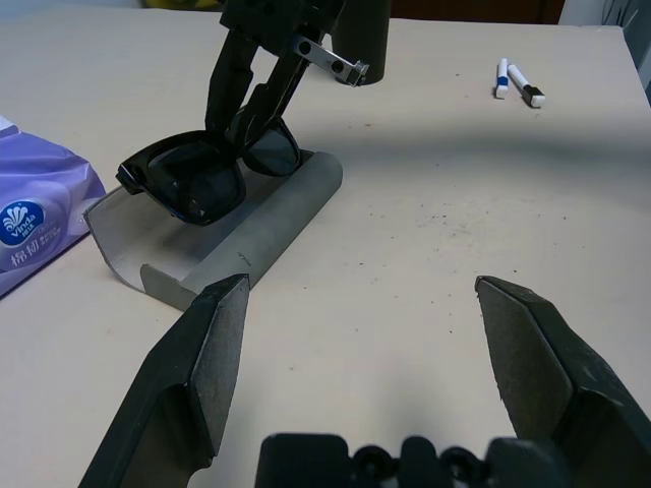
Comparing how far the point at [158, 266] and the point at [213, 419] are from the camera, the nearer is the point at [213, 419].
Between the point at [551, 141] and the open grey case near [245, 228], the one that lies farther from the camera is the point at [551, 141].
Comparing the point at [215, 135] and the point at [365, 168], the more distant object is the point at [365, 168].
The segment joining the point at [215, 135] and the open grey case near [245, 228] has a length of 6 cm.
